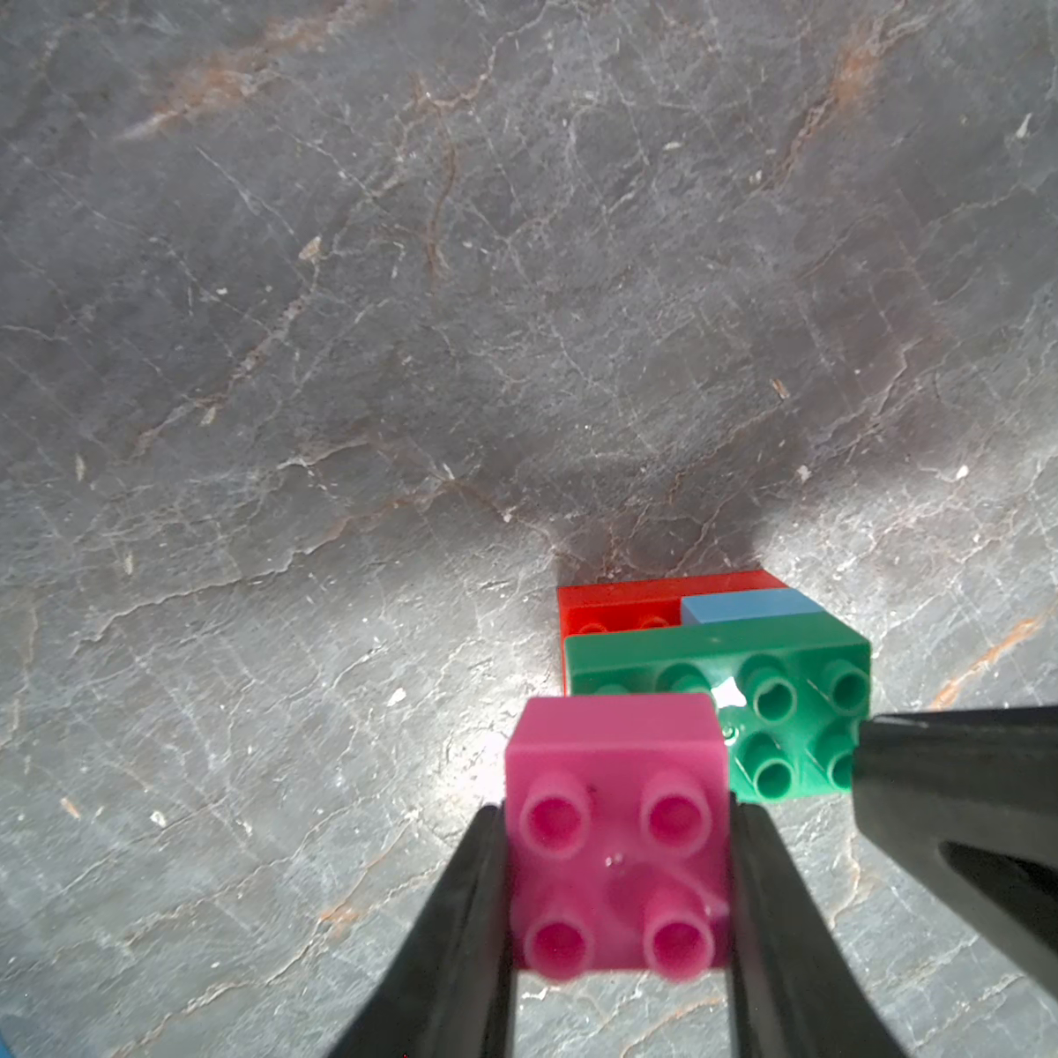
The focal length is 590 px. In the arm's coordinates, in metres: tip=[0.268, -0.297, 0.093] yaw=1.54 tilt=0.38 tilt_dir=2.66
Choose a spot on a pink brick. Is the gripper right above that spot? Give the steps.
Pink brick: pixel (614, 765)
Going straight down, the gripper lands at: (612, 849)
Offset right in the picture ≈ -0.002 m
Offset up in the picture ≈ 0.020 m
Picture right, in the arm's axes = (cos(yaw), sin(yaw)) = (cos(1.54), sin(1.54)) = (0.031, 1.000)
Picture up, in the arm's axes = (-sin(yaw), cos(yaw)) = (-1.000, 0.031)
Move = offset right × picture right + offset up × picture up = -0.002 × (0.031, 1.000) + 0.020 × (-1.000, 0.031) = (-0.020, -0.001) m
New position = tip + move = (0.268, -0.297) + (-0.020, -0.001) = (0.248, -0.298) m
Length of the move = √((-0.020)² + (-0.001)²) = 0.02002 m
Lined up (within 0.02 m)? 0.02002 ≥ 0.02, so no
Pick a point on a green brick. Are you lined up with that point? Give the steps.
Green brick: pixel (795, 663)
Going straight down, the gripper lands at: (612, 849)
Offset right in the picture ≈ 0.045 m
Offset up in the picture ≈ 0.016 m
Picture right, in the arm's axes = (cos(yaw), sin(yaw)) = (cos(1.54), sin(1.54)) = (0.031, 1.000)
Picture up, in the arm's axes = (-sin(yaw), cos(yaw)) = (-1.000, 0.031)
Move = offset right × picture right + offset up × picture up = 0.045 × (0.031, 1.000) + 0.016 × (-1.000, 0.031) = (-0.015, 0.045) m
New position = tip + move = (0.268, -0.297) + (-0.015, 0.045) = (0.253, -0.252) m
Length of the move = √((-0.015)² + 0.045²) = 0.047 m
Lined up (within 0.02 m)? 0.047 ≥ 0.02, so no
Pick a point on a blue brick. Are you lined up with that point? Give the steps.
Blue brick: pixel (772, 600)
Going straight down, the gripper lands at: (612, 849)
Offset right in the picture ≈ 0.050 m
Offset up in the picture ≈ 0.024 m
Picture right, in the arm's axes = (cos(yaw), sin(yaw)) = (cos(1.54), sin(1.54)) = (0.031, 1.000)
Picture up, in the arm's axes = (-sin(yaw), cos(yaw)) = (-1.000, 0.031)
Move = offset right × picture right + offset up × picture up = 0.050 × (0.031, 1.000) + 0.024 × (-1.000, 0.031) = (-0.022, 0.051) m
New position = tip + move = (0.268, -0.297) + (-0.022, 0.051) = (0.246, -0.246) m
Length of the move = √((-0.022)² + 0.051²) = 0.056 m
Lined up (within 0.02 m)? 0.056 ≥ 0.02, so no
